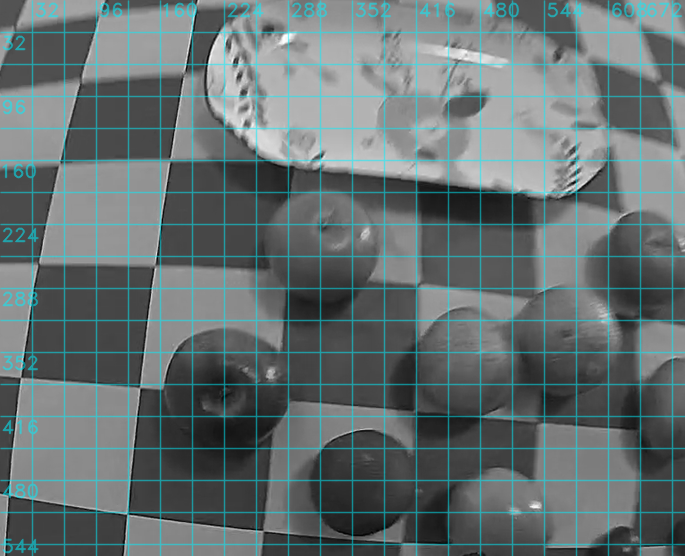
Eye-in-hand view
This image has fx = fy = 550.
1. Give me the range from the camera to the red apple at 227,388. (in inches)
Seen from the camera, the red apple at 227,388 lies at a depth of 9.6 in.
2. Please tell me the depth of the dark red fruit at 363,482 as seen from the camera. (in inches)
The photo places the dark red fruit at 363,482 at a depth of 9.4 in.
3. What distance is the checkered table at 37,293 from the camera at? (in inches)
The photo places the checkered table at 37,293 at a depth of 11.5 in.
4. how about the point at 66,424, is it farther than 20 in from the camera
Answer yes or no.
no
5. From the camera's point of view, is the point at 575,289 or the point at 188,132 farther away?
Out of the point at 188,132 and the point at 575,289, the one further from the camera is the point at 188,132.
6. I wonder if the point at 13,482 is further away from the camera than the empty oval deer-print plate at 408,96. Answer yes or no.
no
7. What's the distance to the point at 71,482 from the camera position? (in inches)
The distance between the lens and the point at 71,482 is 10.2 in.
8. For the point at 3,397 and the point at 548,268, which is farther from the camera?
Of the point at 3,397 and the point at 548,268, the one with the larger depth is the point at 548,268.
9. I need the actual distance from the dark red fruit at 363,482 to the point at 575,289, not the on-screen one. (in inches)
The distance from the dark red fruit at 363,482 to the point at 575,289 is 6.2 in.
